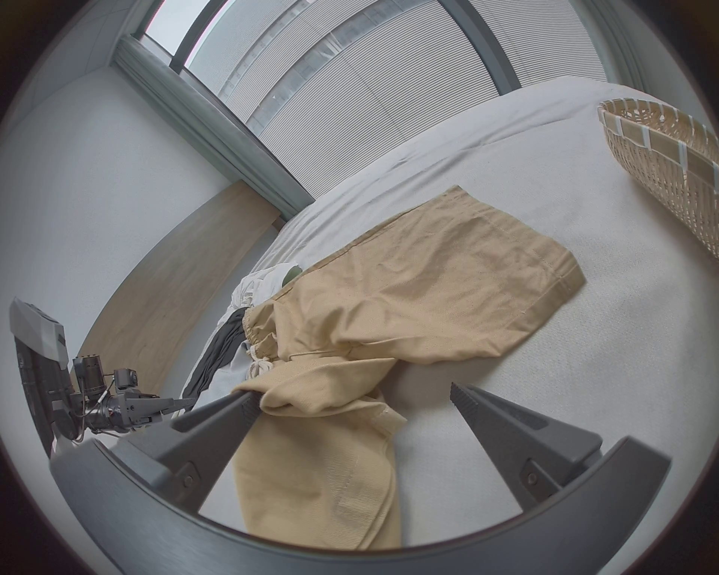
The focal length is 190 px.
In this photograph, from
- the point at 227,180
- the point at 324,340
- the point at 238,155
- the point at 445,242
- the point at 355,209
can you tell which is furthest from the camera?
the point at 227,180

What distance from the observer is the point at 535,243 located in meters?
0.12

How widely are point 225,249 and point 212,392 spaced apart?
2.828 ft

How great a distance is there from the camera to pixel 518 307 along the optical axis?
4.47 inches

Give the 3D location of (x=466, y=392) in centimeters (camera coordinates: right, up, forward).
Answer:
(4.7, -4.6, 7.2)

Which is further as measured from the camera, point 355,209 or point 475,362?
point 355,209

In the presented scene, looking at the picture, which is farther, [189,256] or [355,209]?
[189,256]

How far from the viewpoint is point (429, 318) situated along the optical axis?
16.4cm

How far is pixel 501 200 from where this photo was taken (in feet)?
0.61

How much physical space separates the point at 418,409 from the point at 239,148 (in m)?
1.46

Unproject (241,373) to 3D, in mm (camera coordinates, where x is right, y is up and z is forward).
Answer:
(-226, -163, 320)

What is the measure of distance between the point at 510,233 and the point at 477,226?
0.124 feet

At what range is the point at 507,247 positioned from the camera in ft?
0.47

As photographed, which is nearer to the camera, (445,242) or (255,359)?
(445,242)

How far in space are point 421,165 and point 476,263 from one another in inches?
14.45

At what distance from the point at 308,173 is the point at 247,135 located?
482mm

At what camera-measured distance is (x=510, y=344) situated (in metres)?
0.11

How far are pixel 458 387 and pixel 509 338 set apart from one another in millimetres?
65

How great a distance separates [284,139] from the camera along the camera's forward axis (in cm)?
101.4

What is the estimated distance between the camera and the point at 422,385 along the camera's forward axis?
13.3cm

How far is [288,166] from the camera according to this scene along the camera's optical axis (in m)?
1.15

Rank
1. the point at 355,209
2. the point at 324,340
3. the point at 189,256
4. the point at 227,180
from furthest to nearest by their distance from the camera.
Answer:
the point at 227,180 > the point at 189,256 > the point at 355,209 > the point at 324,340

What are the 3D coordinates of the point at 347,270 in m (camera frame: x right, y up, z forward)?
(-0.018, 0.027, 0.312)
